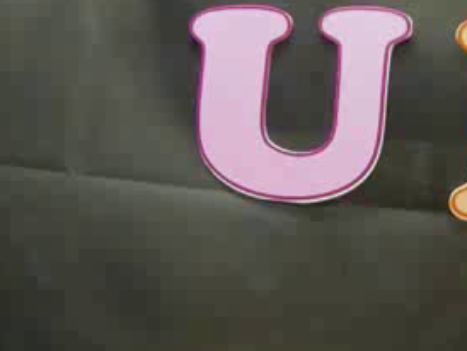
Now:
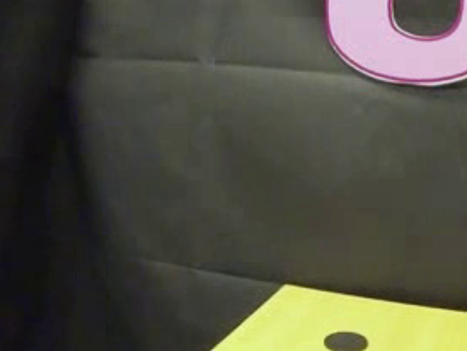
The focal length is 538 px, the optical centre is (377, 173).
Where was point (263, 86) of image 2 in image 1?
[131, 198]
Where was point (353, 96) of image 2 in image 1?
[224, 212]
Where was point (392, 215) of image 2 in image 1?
[267, 333]
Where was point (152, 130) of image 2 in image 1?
[21, 239]
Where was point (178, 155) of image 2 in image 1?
[47, 267]
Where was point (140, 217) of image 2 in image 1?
[14, 328]
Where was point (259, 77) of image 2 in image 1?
[127, 189]
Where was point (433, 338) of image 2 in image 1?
out of view
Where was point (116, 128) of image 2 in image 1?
out of view
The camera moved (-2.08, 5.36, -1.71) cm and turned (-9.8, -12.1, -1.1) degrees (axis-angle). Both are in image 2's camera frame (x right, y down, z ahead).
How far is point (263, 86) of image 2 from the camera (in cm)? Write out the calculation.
Same point in image 1: (131, 198)
Lens distortion: too large to triangulate
Depth by eye ≈ 74.2 cm
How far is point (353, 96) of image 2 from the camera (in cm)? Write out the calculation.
Same point in image 1: (224, 212)
Lens distortion: too large to triangulate
Depth by eye ≈ 72.0 cm
